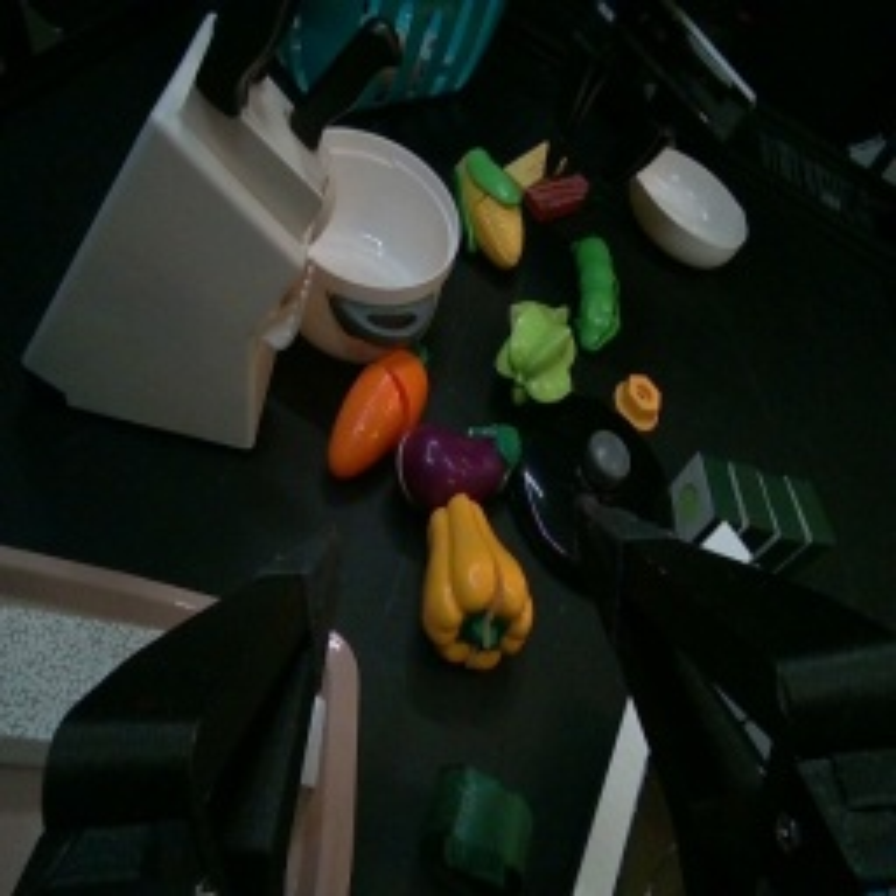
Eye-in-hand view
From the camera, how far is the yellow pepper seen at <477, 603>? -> 239 mm
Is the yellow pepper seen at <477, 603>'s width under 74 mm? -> yes
